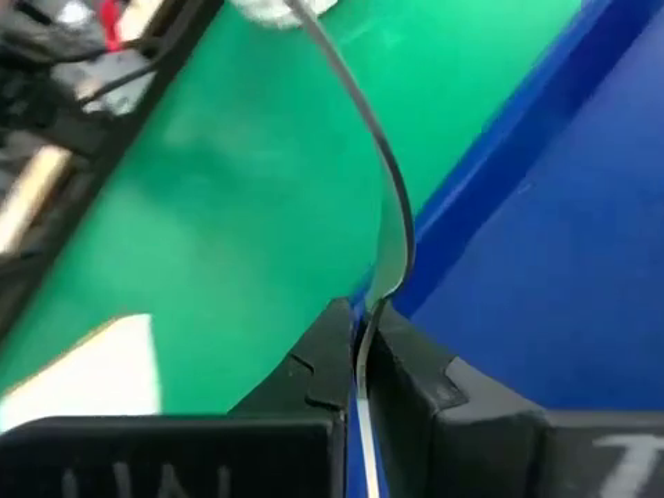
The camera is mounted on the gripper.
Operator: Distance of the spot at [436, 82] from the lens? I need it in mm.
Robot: 250
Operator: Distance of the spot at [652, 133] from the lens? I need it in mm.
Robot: 184
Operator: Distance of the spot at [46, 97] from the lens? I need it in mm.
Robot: 363
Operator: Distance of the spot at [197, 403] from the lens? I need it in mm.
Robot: 276
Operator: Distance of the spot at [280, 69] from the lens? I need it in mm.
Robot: 326
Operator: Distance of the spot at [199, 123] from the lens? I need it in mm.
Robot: 361
